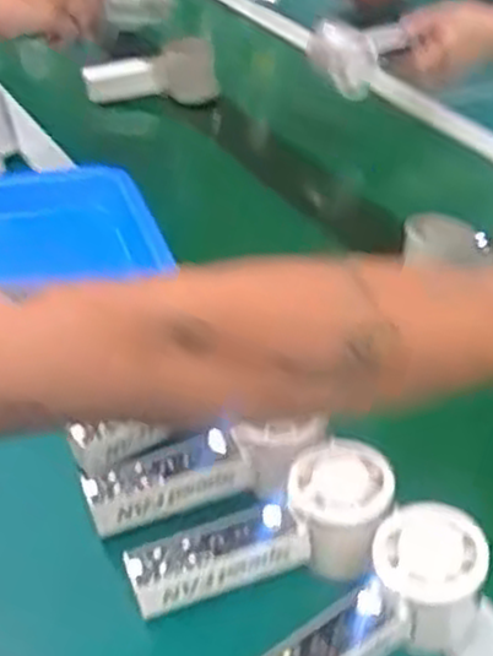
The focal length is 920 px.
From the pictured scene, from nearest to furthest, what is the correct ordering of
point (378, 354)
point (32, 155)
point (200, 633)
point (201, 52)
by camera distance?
point (378, 354) < point (200, 633) < point (32, 155) < point (201, 52)

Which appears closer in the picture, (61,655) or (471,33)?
(61,655)

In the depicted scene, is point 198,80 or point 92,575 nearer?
point 92,575

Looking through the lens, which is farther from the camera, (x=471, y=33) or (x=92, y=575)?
(x=471, y=33)

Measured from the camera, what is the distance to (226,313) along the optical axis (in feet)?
1.360

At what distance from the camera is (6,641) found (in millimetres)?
588

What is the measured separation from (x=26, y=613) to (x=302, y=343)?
30.7 centimetres

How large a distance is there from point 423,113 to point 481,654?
2.708 feet

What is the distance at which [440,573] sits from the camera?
0.443 meters

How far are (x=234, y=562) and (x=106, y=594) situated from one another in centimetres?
15.5

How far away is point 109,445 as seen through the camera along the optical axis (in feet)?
1.877

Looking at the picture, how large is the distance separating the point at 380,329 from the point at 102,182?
51.4cm

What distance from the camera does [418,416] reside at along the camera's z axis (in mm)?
638

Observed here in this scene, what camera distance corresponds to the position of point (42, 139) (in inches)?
42.09

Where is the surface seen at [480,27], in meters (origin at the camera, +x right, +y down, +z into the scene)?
(0.277, -0.352, 1.133)

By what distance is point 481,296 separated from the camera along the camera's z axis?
1.413ft

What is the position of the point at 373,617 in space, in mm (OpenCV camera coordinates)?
(62, 142, 440)

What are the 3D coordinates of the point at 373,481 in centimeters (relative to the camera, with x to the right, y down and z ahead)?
(6.9, 8.3, 49.5)

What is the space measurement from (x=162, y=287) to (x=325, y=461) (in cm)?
15.3

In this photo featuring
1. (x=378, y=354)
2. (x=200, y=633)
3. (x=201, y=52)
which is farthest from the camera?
(x=201, y=52)

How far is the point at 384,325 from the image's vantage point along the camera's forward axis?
417mm

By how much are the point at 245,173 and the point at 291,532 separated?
0.727 metres

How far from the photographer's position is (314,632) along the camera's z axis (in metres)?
0.442
